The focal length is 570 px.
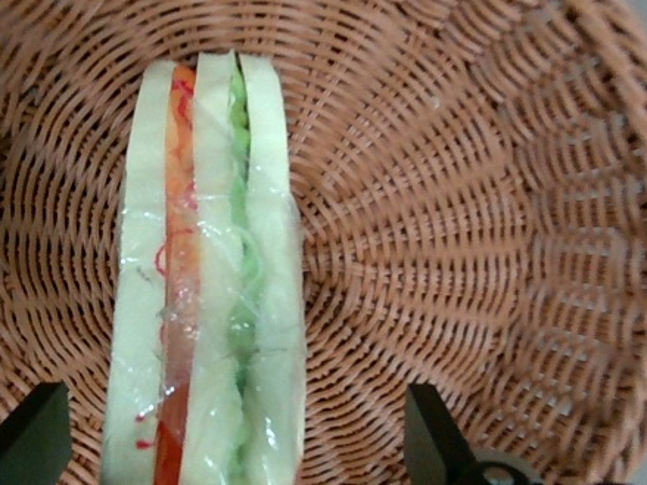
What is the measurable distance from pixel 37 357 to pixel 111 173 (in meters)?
0.087

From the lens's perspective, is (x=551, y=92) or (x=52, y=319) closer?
(x=551, y=92)

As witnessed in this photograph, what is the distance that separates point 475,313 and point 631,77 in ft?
0.339

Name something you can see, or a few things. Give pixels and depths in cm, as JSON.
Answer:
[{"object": "sandwich", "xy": [204, 328], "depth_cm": 14.1}]

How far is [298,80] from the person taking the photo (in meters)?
0.209

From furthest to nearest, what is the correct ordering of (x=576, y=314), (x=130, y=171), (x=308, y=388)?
1. (x=308, y=388)
2. (x=576, y=314)
3. (x=130, y=171)

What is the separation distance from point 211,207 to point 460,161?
0.104 meters

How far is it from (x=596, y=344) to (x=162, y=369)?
0.154 metres

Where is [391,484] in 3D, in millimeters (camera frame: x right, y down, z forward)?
(28, 102, 251)

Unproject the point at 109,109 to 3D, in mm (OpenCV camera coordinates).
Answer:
(-82, -51, 212)

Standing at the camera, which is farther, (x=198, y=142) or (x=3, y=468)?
(x=198, y=142)

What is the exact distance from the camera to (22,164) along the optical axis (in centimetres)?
21.7

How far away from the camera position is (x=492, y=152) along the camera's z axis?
22.0cm

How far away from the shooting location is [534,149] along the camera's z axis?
215 mm

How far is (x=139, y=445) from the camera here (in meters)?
0.129

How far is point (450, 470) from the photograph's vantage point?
0.383 feet

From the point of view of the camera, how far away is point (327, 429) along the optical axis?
0.813 feet

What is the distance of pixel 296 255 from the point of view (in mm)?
165
